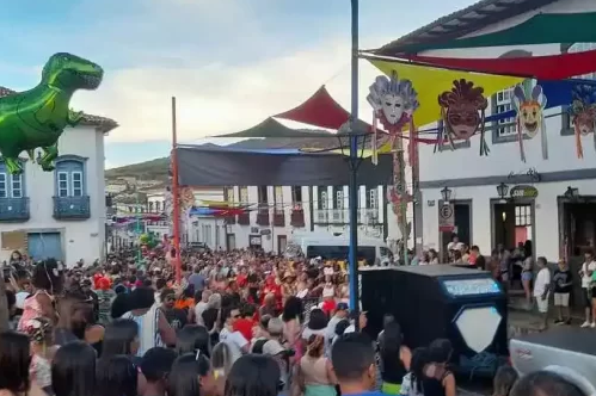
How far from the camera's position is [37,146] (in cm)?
626

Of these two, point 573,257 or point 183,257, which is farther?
point 183,257

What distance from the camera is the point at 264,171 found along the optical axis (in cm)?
1444

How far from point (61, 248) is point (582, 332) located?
28584 mm

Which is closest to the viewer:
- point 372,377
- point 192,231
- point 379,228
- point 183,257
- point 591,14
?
point 372,377

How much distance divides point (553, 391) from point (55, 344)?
4.73 meters

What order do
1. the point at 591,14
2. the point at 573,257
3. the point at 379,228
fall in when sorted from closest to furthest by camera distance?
the point at 591,14 → the point at 573,257 → the point at 379,228

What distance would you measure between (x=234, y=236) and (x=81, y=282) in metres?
34.0

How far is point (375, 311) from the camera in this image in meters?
11.2

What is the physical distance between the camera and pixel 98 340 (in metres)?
6.20

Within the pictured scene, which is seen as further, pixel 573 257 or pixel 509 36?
pixel 573 257

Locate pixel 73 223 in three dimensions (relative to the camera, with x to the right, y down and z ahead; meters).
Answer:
(-10.54, 1.21, 32.88)

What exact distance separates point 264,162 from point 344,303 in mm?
5084

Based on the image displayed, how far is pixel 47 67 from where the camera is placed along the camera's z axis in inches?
235

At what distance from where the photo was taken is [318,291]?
12.2 meters

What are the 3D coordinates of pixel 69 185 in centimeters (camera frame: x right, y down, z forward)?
(-1071, -59, 3288)

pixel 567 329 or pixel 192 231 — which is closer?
pixel 567 329

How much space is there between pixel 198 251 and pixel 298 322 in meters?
25.9

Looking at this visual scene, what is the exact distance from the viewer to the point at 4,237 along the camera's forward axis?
31515 millimetres

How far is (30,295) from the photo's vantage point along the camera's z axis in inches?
358

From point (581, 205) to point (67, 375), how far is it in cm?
1454

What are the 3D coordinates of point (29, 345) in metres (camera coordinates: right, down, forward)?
(-1.57, 0.86, 4.10)

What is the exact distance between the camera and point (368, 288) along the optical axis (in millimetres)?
11308
